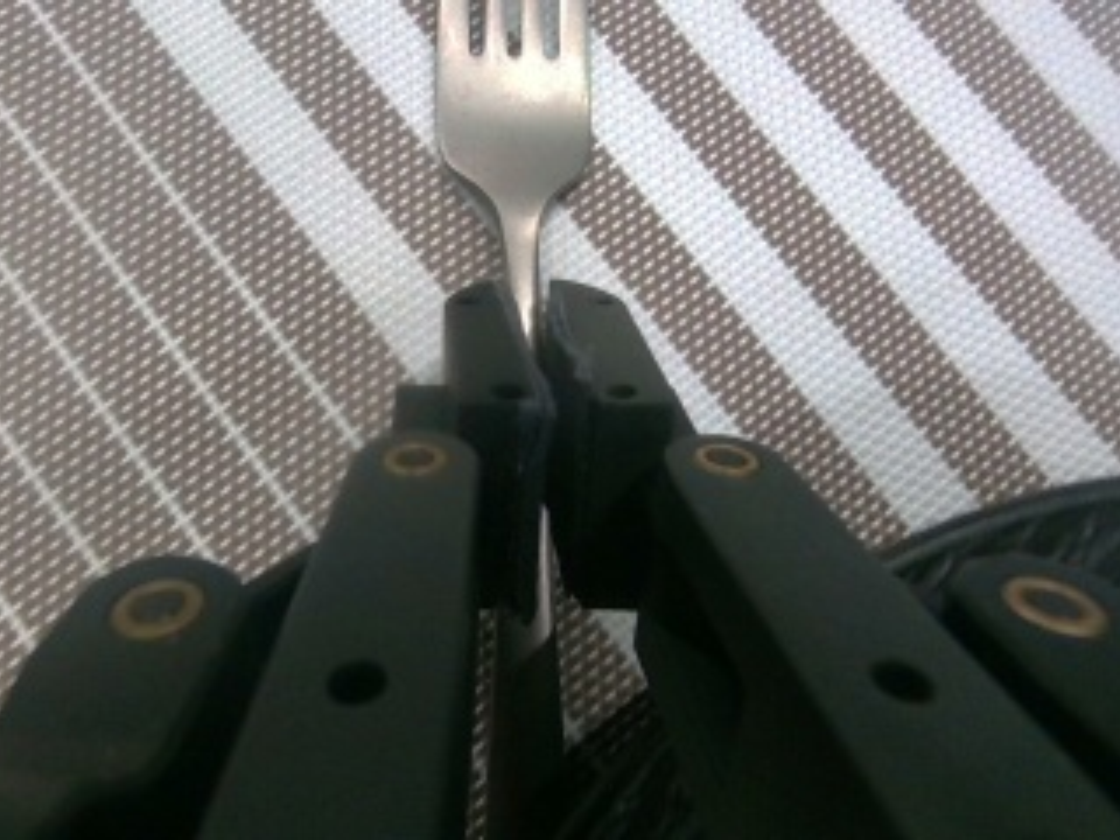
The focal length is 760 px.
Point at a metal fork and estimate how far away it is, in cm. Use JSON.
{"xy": [516, 82], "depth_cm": 10.6}
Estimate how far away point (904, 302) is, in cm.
11.6
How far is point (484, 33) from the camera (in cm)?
10.7
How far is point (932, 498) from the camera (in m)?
0.11
